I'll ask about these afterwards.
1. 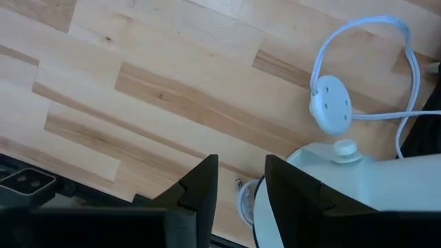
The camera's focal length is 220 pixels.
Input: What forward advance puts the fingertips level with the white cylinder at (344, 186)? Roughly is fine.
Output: 4 cm.
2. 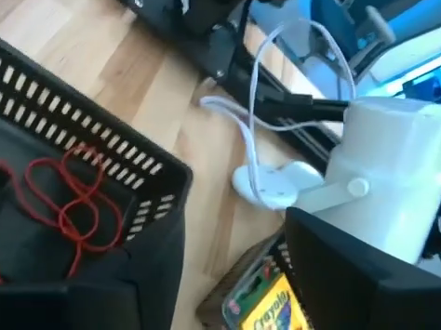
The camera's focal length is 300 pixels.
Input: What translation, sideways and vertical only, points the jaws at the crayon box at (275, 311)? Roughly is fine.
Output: Right: 4 cm, then down: 14 cm.
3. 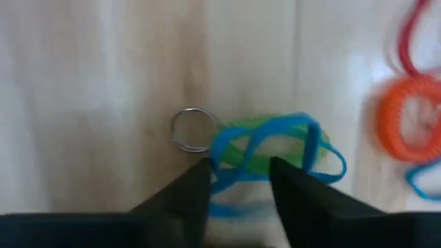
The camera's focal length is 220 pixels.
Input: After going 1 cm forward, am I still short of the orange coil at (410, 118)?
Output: Yep.
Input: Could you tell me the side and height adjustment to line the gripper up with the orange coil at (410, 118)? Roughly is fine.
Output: Right: 10 cm, then up: 1 cm.
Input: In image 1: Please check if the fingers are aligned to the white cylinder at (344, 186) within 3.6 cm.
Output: Nope.
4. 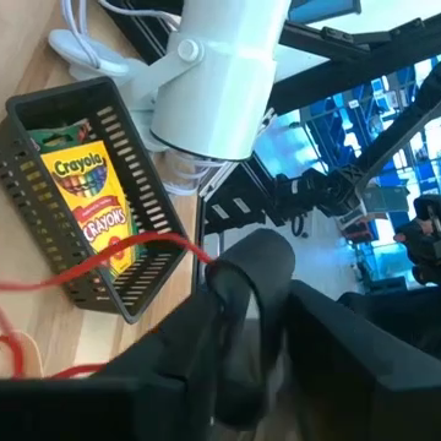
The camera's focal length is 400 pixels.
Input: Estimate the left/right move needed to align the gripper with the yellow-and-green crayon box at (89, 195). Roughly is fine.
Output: Left: 10 cm.
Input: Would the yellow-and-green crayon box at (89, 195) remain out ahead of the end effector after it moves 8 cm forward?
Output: Yep.
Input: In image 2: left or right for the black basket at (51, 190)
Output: Left.
